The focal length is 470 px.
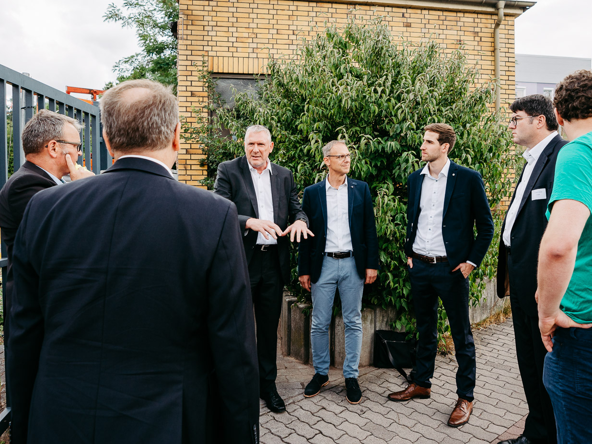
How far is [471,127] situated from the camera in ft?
16.8

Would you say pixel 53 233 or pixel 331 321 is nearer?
pixel 53 233

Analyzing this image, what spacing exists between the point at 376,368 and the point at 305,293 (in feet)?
3.69

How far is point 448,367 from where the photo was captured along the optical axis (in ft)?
15.9

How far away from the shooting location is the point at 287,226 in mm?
4490

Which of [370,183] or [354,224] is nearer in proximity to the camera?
[354,224]

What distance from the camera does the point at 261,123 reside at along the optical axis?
667cm

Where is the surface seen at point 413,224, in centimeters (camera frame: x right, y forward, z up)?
(104, 409, -2)

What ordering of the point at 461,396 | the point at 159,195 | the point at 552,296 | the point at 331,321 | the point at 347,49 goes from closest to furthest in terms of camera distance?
1. the point at 159,195
2. the point at 552,296
3. the point at 461,396
4. the point at 331,321
5. the point at 347,49

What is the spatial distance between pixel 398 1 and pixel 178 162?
5.73 metres

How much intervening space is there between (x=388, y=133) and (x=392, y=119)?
0.17 metres

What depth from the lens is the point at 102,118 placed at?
168cm

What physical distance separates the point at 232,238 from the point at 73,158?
187 centimetres

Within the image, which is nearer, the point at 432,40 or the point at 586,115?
the point at 586,115

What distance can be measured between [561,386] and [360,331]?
2459mm

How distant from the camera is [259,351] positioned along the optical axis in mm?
4206

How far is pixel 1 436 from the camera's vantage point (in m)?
3.82

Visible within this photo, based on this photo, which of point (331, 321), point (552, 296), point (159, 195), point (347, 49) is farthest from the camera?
point (347, 49)

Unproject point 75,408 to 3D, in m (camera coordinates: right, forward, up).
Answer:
(-0.66, 1.55, -0.57)

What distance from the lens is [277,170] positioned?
438 cm

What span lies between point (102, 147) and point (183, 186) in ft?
15.0

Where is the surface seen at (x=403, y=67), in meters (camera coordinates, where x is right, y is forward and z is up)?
(1.22, 5.26, 1.76)

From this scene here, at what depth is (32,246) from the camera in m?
1.65
